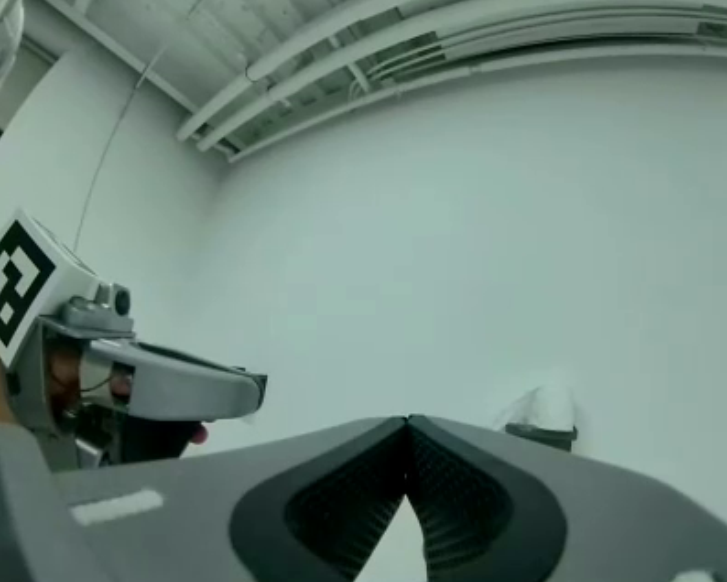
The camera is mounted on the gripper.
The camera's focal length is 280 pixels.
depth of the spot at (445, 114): 109.2 cm
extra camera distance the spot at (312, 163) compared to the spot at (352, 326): 50.1 cm
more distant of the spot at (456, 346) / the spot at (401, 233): the spot at (401, 233)
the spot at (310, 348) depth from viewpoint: 107.7 cm
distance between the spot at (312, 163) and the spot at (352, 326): 102.3 cm
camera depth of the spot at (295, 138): 173.2 cm
